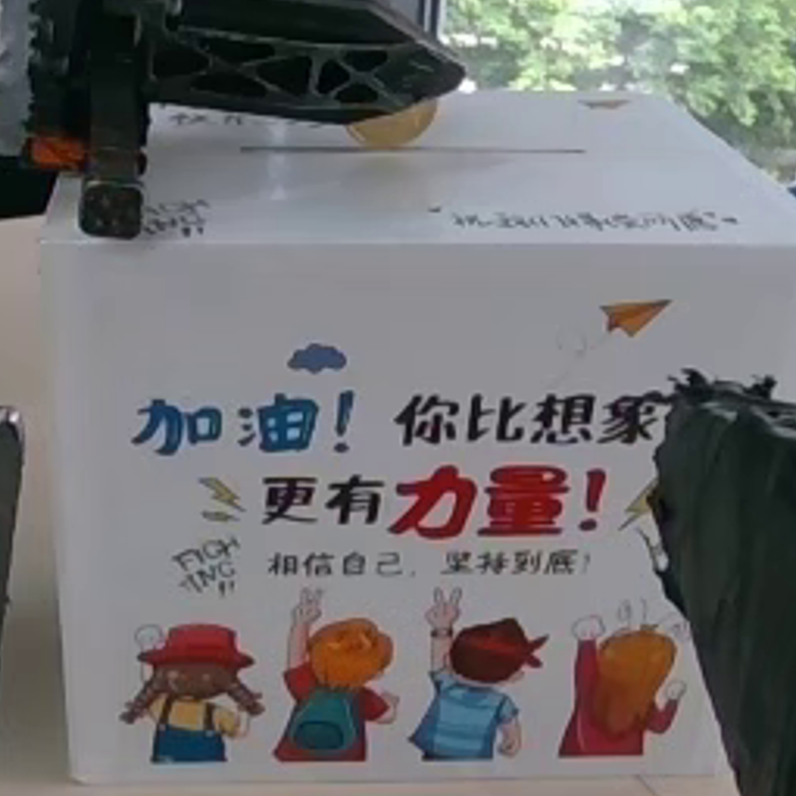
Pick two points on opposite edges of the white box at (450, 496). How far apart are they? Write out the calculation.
Physical size ~ 16.1 cm
Endpoints: (442, 114), (457, 776)
Apparent size = sqrt((457 - 442)**2 + (776 - 114)**2) = 662 px
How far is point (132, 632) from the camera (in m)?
0.280
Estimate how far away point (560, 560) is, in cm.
26.2
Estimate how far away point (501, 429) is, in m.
0.253
